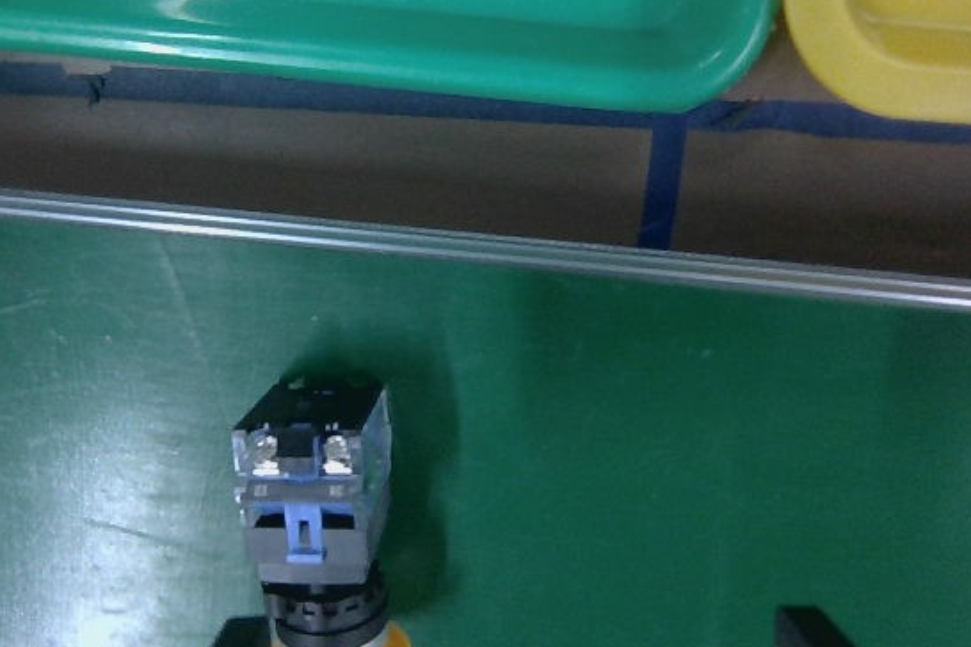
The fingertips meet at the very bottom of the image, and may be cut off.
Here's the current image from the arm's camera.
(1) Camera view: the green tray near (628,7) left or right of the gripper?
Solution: right
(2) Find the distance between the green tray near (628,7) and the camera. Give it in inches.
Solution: about 9.3 inches
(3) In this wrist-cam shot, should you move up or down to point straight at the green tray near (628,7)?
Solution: up
